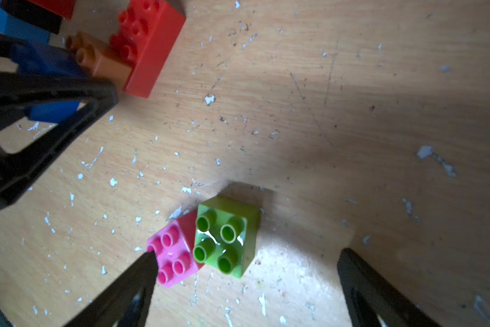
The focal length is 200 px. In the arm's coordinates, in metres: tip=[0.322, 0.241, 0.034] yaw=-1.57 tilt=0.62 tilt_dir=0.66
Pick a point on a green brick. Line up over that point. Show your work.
Green brick: at (227, 236)
Going straight down, the gripper lands at: (252, 249)
Error right in the image ≈ -0.011 m
Error up in the image ≈ 0.007 m
Image right, in the arm's axes = (cos(yaw), sin(yaw)) = (cos(-1.57), sin(-1.57)) = (0.001, -1.000)
Image up, in the arm's axes = (-sin(yaw), cos(yaw)) = (1.000, 0.001)
Move = error right · image right + error up · image up = -0.011 · (0.001, -1.000) + 0.007 · (1.000, 0.001) = (0.007, 0.011) m
New position = tip + move = (0.322, 0.241) + (0.007, 0.011) = (0.329, 0.252) m
Distance to move = √(0.007² + 0.011²) = 0.013 m
Already lined up (within 0.02 m)? 0.013 < 0.02, so yes
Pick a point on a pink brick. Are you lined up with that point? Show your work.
Pink brick: at (171, 256)
Going straight down, the gripper lands at: (252, 249)
Error right in the image ≈ -0.052 m
Error up in the image ≈ -0.013 m
Image right, in the arm's axes = (cos(yaw), sin(yaw)) = (cos(-1.57), sin(-1.57)) = (0.001, -1.000)
Image up, in the arm's axes = (-sin(yaw), cos(yaw)) = (1.000, 0.001)
Move = error right · image right + error up · image up = -0.052 · (0.001, -1.000) + (-0.013) · (1.000, 0.001) = (-0.013, 0.052) m
New position = tip + move = (0.322, 0.241) + (-0.013, 0.052) = (0.309, 0.293) m
Distance to move = √((-0.013)² + 0.052²) = 0.054 m
Lined up (within 0.02 m)? 0.054 ≥ 0.02, so no
